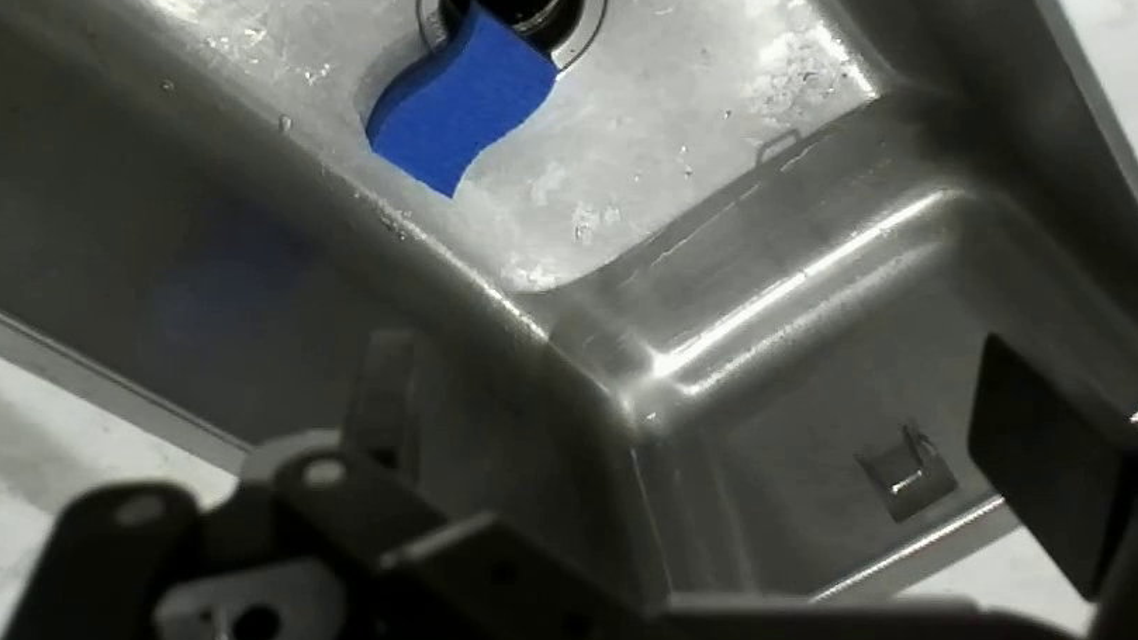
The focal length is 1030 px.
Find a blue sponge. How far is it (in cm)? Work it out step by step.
Pixel: (470, 90)
Opposite edges: (396, 165), (519, 38)
Span in the image = sqrt((519 - 396)^2 + (165 - 38)^2) = 177 px
True span ≈ 11.2 cm
Distance = focal length * true span / span in the image = 1030 * 11.2 / 177 = 65.2 cm
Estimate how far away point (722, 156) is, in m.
0.735
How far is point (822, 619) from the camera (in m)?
0.095
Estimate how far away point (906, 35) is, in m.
0.647
